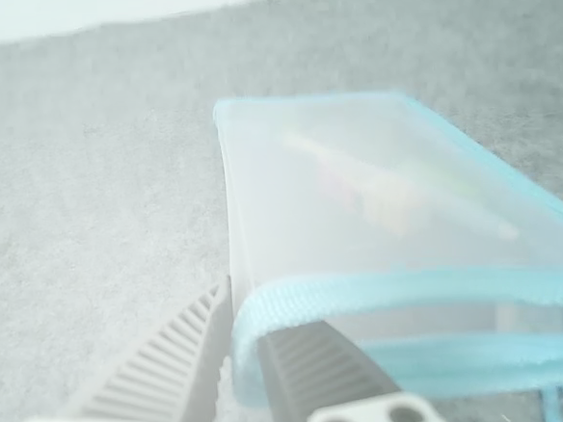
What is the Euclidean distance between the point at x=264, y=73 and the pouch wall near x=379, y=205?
approx 159 mm
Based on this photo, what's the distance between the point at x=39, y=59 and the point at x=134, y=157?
The distance is about 167 mm.
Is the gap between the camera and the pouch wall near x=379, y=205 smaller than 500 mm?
Yep.
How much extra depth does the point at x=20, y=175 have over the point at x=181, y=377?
It's 198 mm farther away.
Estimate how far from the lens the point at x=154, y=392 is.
82 mm, roughly.
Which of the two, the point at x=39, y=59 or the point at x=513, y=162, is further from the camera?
Probably the point at x=39, y=59.
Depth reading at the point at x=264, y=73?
About 338 mm.
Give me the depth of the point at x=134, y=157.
The point at x=134, y=157 sits about 288 mm away.
